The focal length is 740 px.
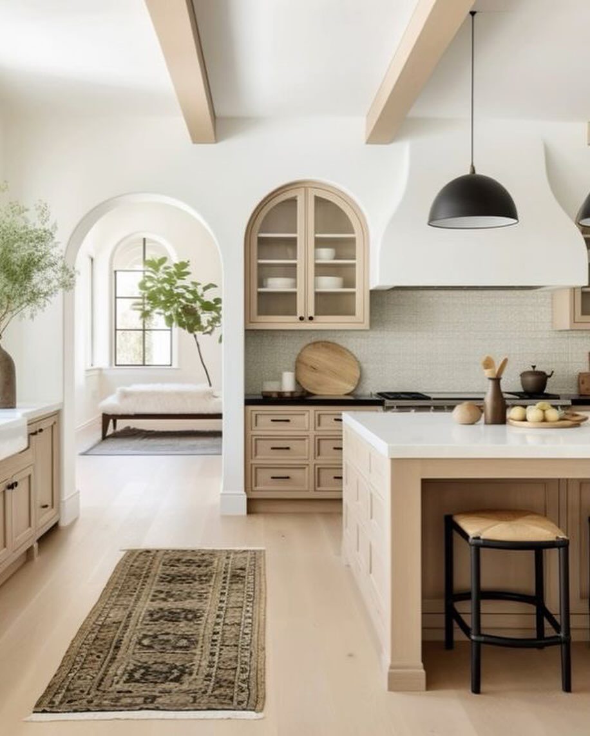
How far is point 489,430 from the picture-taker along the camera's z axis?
310 centimetres

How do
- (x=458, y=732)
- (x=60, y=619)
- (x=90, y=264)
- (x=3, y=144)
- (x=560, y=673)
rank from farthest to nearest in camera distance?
(x=90, y=264) > (x=3, y=144) > (x=60, y=619) > (x=560, y=673) > (x=458, y=732)

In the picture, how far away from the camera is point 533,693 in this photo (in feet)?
8.50

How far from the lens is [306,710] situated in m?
2.46

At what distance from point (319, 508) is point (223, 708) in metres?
3.00

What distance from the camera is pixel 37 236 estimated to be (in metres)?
4.29

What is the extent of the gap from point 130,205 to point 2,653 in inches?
361

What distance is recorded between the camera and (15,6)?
3523 mm

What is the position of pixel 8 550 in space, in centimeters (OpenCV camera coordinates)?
(-144, 92, 372)

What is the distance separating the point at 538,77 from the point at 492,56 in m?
0.51

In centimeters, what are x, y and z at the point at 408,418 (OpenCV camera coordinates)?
(56, 25, 361)

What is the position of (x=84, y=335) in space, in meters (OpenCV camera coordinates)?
(-2.94, -0.45, 10.31)

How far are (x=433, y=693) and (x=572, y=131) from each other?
4322 millimetres

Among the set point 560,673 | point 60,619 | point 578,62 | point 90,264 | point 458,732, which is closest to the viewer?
point 458,732

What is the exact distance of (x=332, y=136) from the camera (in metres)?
5.38

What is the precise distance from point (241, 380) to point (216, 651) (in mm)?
2666

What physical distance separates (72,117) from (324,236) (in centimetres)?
198

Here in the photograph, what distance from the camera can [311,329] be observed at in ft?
18.5

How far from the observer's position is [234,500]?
5355 millimetres

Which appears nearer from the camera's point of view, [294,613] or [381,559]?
[381,559]

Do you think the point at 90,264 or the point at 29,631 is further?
the point at 90,264

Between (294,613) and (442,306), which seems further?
(442,306)

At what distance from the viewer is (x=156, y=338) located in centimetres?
1165
